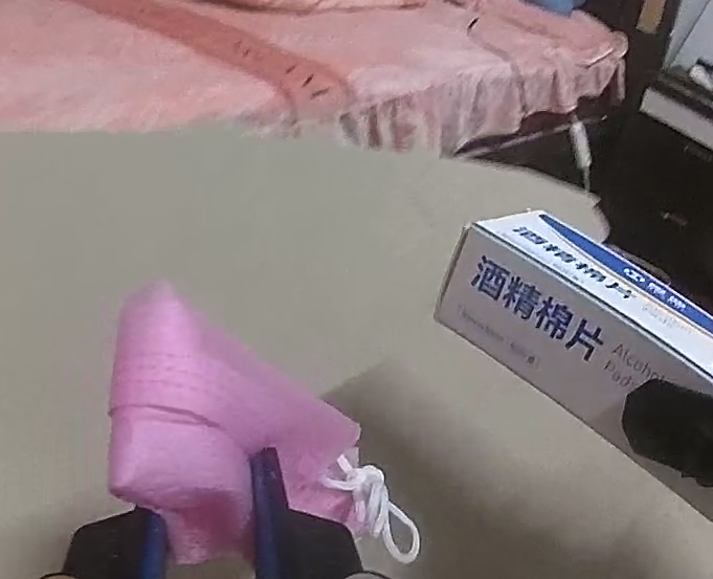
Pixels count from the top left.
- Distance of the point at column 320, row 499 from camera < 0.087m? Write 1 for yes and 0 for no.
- 0
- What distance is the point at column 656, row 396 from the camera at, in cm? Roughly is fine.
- Around 14cm.
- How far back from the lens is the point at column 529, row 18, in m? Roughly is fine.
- Looks like 1.53m.
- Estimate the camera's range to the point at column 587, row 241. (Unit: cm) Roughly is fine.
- Somewhere near 19cm.
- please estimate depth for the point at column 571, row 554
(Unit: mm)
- 240mm, roughly.
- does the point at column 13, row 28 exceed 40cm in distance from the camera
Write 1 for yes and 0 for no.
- 1
